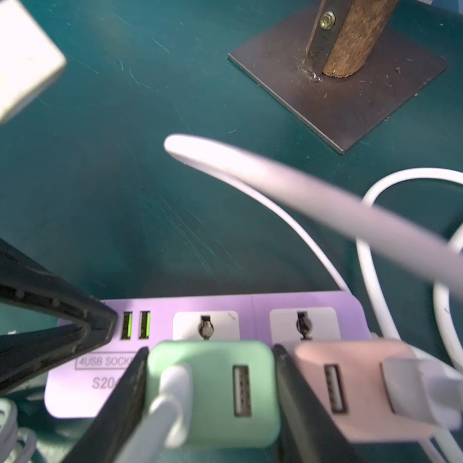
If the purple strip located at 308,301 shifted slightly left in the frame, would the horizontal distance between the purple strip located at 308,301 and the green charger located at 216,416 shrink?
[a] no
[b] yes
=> b
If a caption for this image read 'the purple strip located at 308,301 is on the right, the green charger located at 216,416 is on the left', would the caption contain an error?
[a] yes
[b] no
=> b
